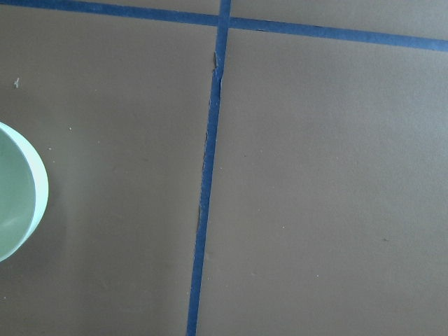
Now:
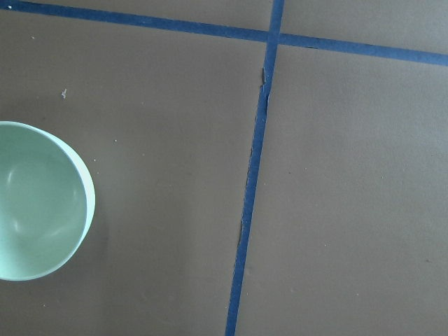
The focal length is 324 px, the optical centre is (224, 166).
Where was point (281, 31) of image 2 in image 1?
[231, 14]
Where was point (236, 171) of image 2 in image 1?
[192, 155]
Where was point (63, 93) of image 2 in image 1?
[15, 82]
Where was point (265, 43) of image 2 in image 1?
[216, 27]
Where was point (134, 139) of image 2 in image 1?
[88, 127]
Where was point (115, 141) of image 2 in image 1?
[69, 129]
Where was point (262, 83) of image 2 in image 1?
[215, 67]
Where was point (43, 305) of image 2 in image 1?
[4, 297]
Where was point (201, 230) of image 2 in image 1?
[160, 216]
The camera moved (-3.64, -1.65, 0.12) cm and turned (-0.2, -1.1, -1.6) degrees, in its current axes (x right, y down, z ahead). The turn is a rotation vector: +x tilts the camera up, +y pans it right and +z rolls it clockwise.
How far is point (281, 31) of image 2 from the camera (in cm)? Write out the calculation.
Match in image 1: (231, 14)
Lens distortion: small
With the camera's turn undone = (231, 14) rotated by (0.2, 1.1, 1.6) degrees = (242, 13)
Parallax in x = 242 - 281 = -39 px
Pixels from centre = 242 - 224 = 18 px
Depth = (focal length · move right - pixels from centre · move ahead) / parallax = (324 · (-3.64) - 18 · 0.12) / (-39) = (-1179.36 - 2.16) / (-39) = -1181.52 / (-39) = 30.3 cm
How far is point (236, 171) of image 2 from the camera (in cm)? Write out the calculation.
Match in image 1: (192, 155)
Lens distortion: small
With the camera's turn undone = (192, 155) rotated by (0.2, 1.1, 1.6) degrees = (199, 153)
Parallax in x = 199 - 236 = -37 px
Pixels from centre = 199 - 224 = -25 px
Depth = (focal length · move right - pixels from centre · move ahead) / parallax = (324 · (-3.64) - (-25) · 0.12) / (-37) = (-1179.36 - (-3)) / (-37) = -1176.36 / (-37) = 31.8 cm
